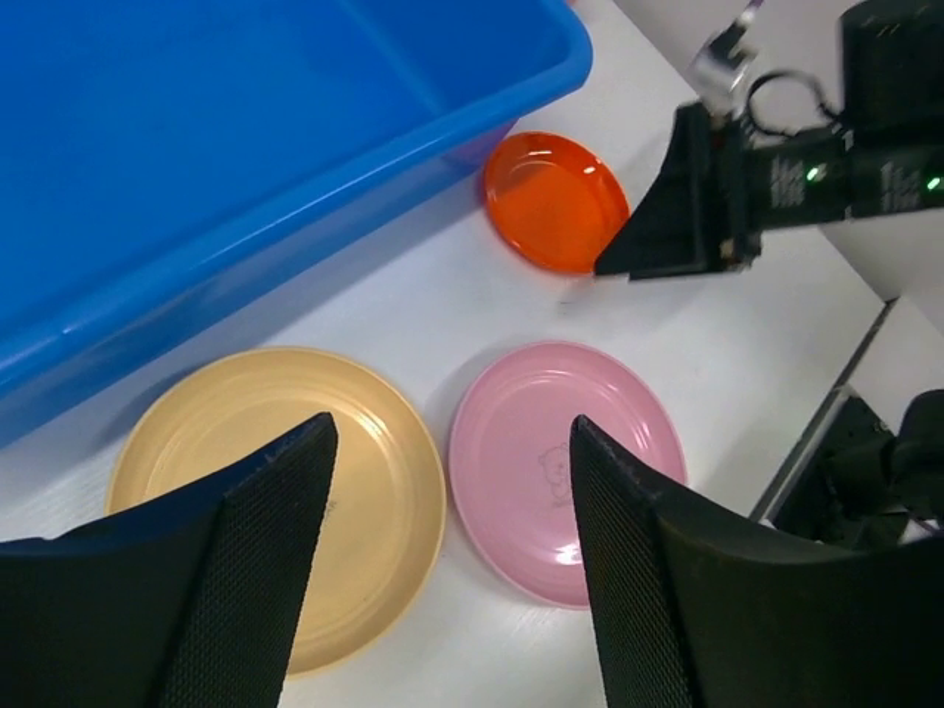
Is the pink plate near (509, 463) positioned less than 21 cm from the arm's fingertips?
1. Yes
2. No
2
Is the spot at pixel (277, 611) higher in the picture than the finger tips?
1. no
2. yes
1
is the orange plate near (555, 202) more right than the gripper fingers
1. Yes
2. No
1
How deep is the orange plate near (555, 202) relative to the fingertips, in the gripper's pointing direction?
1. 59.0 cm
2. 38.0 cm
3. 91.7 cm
2
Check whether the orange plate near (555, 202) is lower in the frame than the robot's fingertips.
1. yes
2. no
2
